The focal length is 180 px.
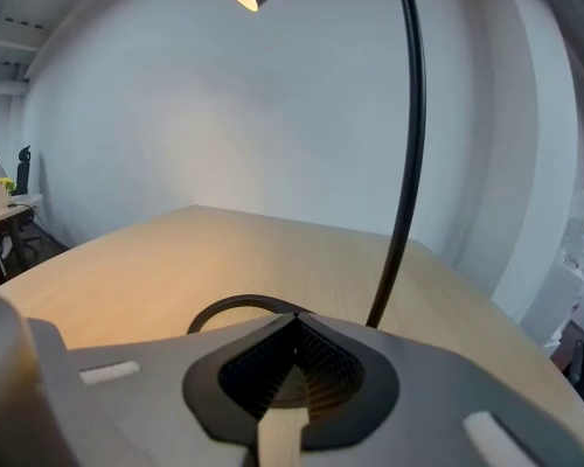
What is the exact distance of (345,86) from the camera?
1.489ft

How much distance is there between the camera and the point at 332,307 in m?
0.289

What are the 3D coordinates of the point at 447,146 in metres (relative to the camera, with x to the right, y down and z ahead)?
(0.550, -0.310, 0.455)

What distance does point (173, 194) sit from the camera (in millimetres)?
664

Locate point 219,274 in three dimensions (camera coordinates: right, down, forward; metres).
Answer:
(-0.148, 0.084, 0.340)

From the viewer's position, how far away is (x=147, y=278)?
0.297 metres

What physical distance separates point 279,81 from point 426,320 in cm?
75.7

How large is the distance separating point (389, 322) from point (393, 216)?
1.407 feet

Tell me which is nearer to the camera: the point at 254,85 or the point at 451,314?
the point at 451,314

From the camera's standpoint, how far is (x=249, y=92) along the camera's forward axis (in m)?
0.496

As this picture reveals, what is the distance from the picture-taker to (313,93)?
0.475 metres

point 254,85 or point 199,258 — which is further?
point 254,85

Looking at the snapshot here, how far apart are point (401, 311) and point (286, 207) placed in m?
0.471

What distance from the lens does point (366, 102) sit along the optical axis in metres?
0.463

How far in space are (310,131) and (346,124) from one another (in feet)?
0.392

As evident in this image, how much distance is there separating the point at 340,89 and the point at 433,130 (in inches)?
13.85

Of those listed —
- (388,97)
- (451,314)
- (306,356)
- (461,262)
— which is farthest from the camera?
(461,262)

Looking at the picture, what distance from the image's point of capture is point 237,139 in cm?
56.0

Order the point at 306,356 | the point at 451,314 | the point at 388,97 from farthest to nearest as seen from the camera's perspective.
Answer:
the point at 388,97 → the point at 451,314 → the point at 306,356

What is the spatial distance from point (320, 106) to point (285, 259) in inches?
19.12

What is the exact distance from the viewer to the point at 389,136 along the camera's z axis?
1.595ft

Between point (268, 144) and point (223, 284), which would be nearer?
point (223, 284)

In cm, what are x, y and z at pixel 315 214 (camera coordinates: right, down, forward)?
(8.4, -6.8, 61.2)
